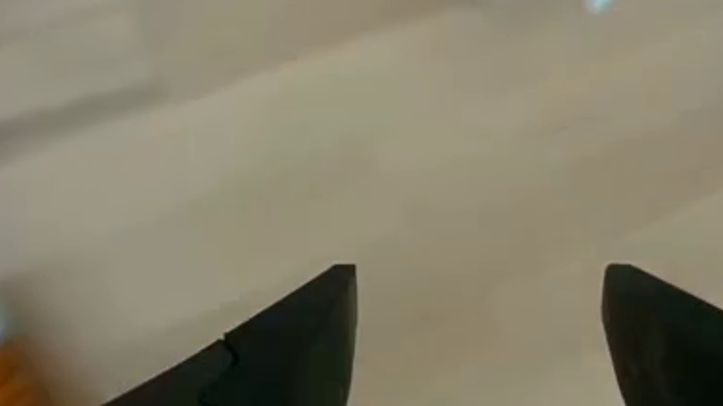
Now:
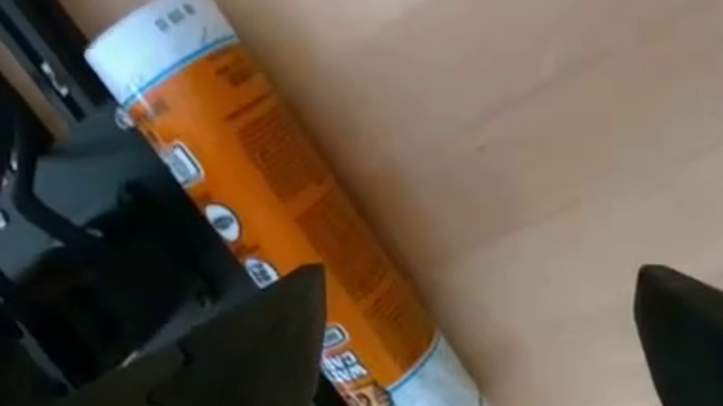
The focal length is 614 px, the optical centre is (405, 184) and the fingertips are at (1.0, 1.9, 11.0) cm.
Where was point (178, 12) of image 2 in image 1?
out of view
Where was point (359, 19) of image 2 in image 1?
[116, 331]
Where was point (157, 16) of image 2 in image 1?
out of view
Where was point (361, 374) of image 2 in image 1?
out of view
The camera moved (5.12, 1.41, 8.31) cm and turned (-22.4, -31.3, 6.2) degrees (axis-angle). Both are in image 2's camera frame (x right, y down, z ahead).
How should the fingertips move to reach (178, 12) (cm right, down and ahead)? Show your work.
Match in image 1: out of view, so can't triangulate
Depth ≈ 20.2 cm
Right of the camera = (x − centre x) × depth ÷ focal length = (178 − 405) × 20.2 ÷ 614 = -7.5 cm
Down from the camera = (y − centre y) × depth ÷ focal length = (12 − 184) × 20.2 ÷ 614 = -5.7 cm
Offset = (right, down, depth) − fingertips = (-7.5, -5.7, 20.2) − (1.0, 1.9, 11.0) = (-8.5, -7.6, 9.2) cm
Would the fingertips close on that exact spot? no
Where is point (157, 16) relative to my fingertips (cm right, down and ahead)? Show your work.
Match in image 1: out of view, so can't triangulate
Depth ≈ 20.1 cm
Right of the camera = (x − centre x) × depth ÷ focal length = (157 − 405) × 20.1 ÷ 614 = -8.1 cm
Down from the camera = (y − centre y) × depth ÷ focal length = (16 − 184) × 20.1 ÷ 614 = -5.5 cm
Offset = (right, down, depth) − fingertips = (-8.1, -5.5, 20.1) − (1.0, 1.9, 11.0) = (-9.1, -7.4, 9.1) cm
Would the fingertips close on that exact spot? no
